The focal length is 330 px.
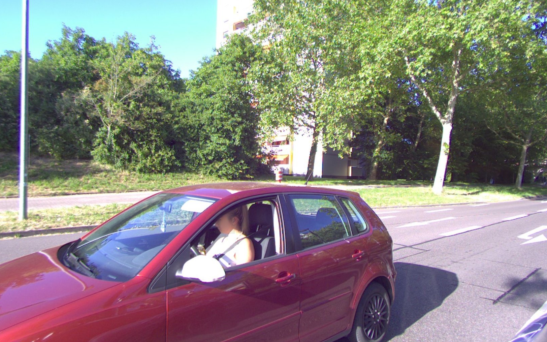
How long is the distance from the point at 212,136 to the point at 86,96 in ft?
26.4

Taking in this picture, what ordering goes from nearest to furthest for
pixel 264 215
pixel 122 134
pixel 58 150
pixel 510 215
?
1. pixel 264 215
2. pixel 510 215
3. pixel 58 150
4. pixel 122 134

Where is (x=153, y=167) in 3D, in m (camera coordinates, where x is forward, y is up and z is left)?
(19.39, 0.17, 7.13)

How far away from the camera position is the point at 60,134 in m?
18.4

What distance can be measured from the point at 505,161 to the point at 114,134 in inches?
2375

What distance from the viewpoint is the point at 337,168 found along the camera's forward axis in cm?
4827

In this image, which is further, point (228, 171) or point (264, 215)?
point (228, 171)

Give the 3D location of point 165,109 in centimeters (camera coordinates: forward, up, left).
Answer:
(2223, 402, 731)

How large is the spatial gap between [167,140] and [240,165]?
504cm

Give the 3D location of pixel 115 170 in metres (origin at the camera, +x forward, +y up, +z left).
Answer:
(18.20, 0.03, 8.90)

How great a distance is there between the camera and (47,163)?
17058 millimetres

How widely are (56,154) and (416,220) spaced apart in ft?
58.6

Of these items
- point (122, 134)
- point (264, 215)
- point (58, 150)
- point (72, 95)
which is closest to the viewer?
point (264, 215)

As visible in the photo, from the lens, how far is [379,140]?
36.6 m

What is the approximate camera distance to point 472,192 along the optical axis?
26.2 m

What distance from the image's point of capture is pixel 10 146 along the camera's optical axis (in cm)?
1712

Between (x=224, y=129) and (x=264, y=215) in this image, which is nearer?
(x=264, y=215)

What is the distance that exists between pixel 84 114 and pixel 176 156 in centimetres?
597

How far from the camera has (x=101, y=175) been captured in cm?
1719

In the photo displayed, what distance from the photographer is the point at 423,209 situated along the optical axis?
1623 centimetres

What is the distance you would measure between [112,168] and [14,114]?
5.76m

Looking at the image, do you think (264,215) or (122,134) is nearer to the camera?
(264,215)

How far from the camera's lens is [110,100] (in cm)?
1886
